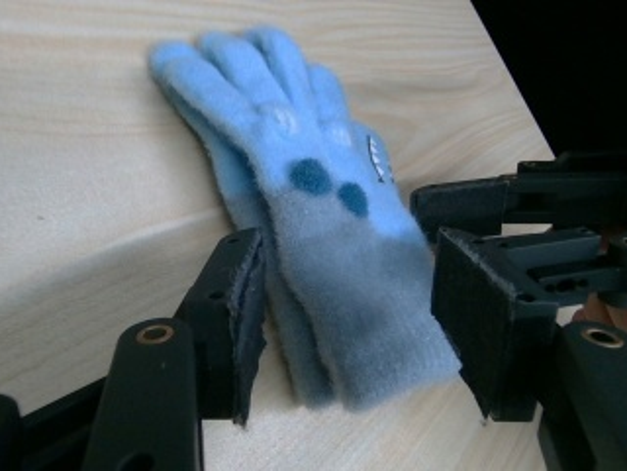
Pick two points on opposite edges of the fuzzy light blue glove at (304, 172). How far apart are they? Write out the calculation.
Actual size: about 12.8 cm
Endpoints: (226, 37), (426, 383)
Size in the image = sqrt((426 - 226)^2 + (383 - 37)^2) = 400 px
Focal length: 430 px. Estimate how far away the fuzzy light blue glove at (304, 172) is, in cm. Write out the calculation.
Depth = focal length * actual size / size in the image = 430 * 12.8 / 400 = 13.8 cm
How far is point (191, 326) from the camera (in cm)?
6.8
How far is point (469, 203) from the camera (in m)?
0.171
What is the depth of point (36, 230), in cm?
9.9
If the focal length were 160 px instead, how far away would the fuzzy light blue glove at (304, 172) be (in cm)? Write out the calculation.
Depth = focal length * actual size / size in the image = 160 * 12.8 / 400 = 5.1 cm
